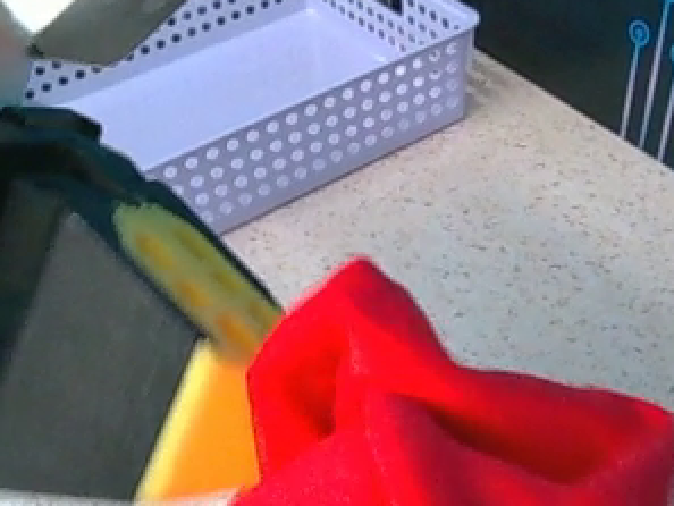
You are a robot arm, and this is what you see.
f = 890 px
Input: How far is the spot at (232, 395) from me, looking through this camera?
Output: 0.160 meters from the camera.
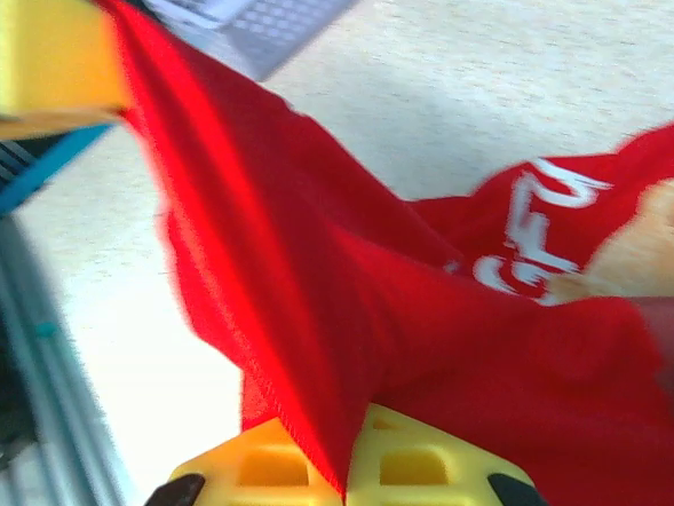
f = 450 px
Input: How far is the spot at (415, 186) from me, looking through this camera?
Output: 0.367 meters from the camera.
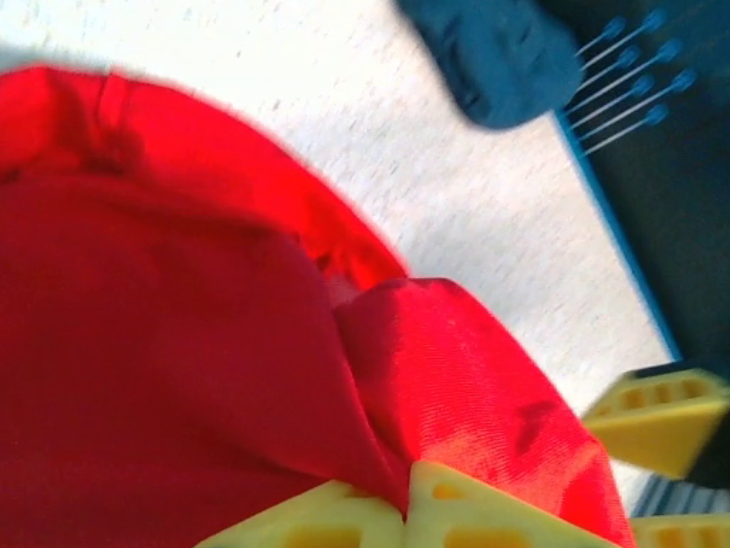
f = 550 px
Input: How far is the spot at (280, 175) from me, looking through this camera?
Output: 0.280 meters from the camera.
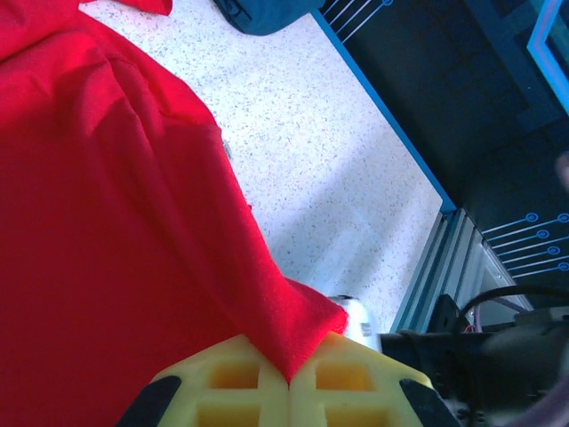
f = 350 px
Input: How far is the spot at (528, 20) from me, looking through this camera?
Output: 0.450 meters from the camera.
